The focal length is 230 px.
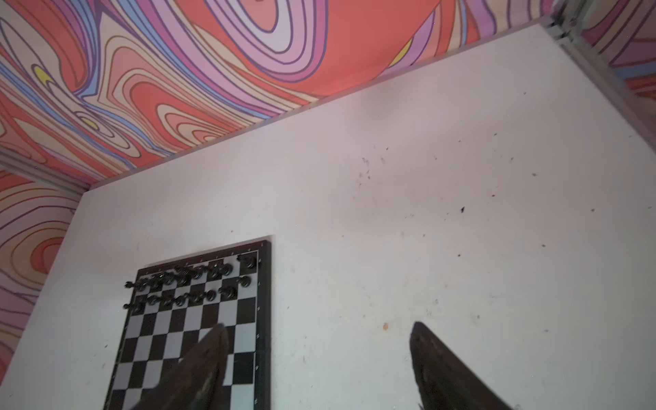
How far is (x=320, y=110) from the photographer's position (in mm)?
459

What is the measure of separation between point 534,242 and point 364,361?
0.23m

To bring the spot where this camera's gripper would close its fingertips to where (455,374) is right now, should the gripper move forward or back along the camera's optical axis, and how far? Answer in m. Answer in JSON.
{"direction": "back", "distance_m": 0.029}

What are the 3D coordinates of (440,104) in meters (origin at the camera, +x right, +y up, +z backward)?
(0.199, 0.150, -0.367)

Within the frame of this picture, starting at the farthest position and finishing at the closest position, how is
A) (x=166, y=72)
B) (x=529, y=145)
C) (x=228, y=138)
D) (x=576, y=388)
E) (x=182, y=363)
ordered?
(x=228, y=138) → (x=166, y=72) → (x=529, y=145) → (x=576, y=388) → (x=182, y=363)

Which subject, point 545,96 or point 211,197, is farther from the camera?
point 211,197

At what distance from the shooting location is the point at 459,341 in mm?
245

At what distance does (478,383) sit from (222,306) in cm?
35.0

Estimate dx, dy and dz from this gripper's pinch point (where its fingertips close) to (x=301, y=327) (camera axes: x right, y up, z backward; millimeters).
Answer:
(-19, -104, -214)

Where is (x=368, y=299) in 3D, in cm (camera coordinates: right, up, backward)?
(6.7, -11.3, -29.3)

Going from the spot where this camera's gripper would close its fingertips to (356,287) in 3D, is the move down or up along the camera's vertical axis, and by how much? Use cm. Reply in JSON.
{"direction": "down", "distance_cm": 5.3}

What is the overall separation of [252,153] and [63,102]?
412 millimetres

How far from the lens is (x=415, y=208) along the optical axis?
0.32 m

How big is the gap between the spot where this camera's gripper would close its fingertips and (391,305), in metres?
0.22

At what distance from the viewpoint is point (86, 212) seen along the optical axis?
0.63m

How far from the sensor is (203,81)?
0.46 meters

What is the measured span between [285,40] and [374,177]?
0.906 feet

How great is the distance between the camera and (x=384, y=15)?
0.38 meters

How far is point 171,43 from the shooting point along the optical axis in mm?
401

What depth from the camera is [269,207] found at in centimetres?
40.7

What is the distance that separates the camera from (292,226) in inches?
14.76

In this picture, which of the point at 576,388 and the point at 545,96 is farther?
the point at 545,96

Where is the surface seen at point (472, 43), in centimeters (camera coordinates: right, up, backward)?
(27.6, 26.5, -40.4)

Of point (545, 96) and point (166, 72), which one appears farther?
point (166, 72)

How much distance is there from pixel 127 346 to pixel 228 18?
1.738 feet

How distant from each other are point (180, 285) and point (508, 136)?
1.768 ft

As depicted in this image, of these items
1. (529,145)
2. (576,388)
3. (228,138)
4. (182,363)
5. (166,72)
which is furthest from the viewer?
(228,138)
